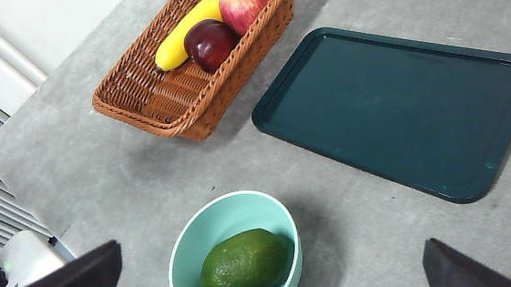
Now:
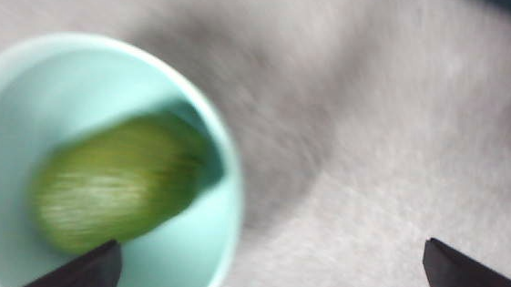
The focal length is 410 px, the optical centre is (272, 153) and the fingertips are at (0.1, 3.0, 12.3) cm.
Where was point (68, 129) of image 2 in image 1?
[225, 237]
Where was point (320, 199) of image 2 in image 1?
out of view
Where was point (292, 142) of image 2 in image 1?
[331, 257]
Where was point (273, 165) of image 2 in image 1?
[321, 270]
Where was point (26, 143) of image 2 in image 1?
[207, 246]
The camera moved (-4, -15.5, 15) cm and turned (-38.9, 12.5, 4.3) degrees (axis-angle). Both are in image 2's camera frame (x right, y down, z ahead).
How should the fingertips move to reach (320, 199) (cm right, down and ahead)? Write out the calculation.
Same point in image 1: out of view, so can't triangulate
Depth ≈ 19.6 cm
Right of the camera = (x - centre x) × depth / focal length = (320 - 272) × 19.6 / 410 = 2.3 cm
Down from the camera = (y - centre y) × depth / focal length = (199 - 153) × 19.6 / 410 = 2.2 cm
From the fingertips = (right, down, depth) - fingertips = (2.3, 2.2, 19.6) - (0.1, 3.0, 12.3) = (2.2, -0.8, 7.3) cm
Between the fingers? no
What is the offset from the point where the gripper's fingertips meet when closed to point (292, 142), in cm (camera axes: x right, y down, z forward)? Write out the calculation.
Same point in image 1: (331, 257)
Lens distortion: small
Without the rotation = (331, 257) rotated by (38.9, -12.5, -4.3) degrees = (235, -38)
Shift in y = -38 - 142 = -180 px
Pixels from centre = -38 - 153 = -191 px
Depth = (focal length × move down - pixels from centre × move ahead) / shift = (410 × (-15.5) - (-191) × 15) / (-180) = (-6355 - (-2865)) / (-180) = -3490 / (-180) = 19.4 cm
Right of the camera = (x - centre x) × depth / focal length = (292 - 272) × 19.4 / 410 = 0.9 cm
Down from the camera = (y - centre y) × depth / focal length = (142 - 153) × 19.4 / 410 = -0.5 cm
From the fingertips = (right, down, depth) - fingertips = (0.9, -0.5, 19.4) - (0.1, 3.0, 12.3) = (0.8, -3.5, 7.1) cm
Between the fingers? no
